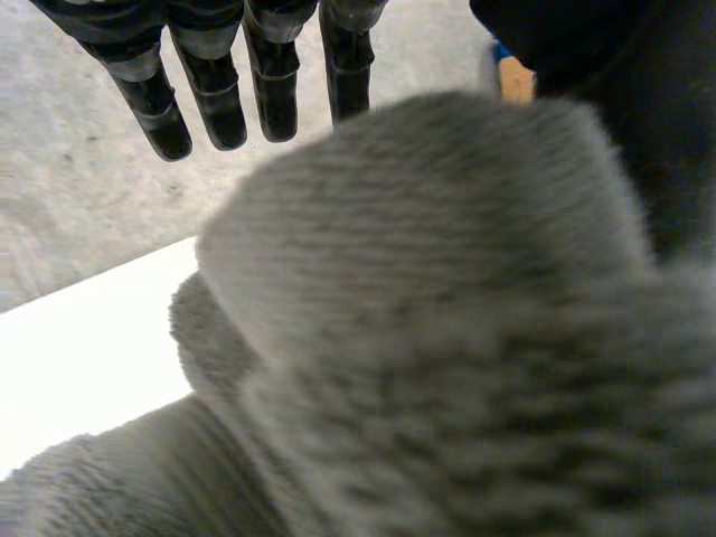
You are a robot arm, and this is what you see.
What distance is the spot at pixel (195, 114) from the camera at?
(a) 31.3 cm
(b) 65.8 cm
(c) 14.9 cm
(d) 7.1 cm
b
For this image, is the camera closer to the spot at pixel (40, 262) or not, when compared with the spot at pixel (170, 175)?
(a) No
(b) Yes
b
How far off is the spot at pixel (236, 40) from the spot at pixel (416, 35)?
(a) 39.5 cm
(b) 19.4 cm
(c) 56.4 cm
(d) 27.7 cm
a
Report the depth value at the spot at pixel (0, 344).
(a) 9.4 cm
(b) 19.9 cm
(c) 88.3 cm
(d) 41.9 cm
d
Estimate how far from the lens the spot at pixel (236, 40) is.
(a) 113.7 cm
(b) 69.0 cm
b
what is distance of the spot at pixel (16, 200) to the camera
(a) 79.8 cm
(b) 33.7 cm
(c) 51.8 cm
c
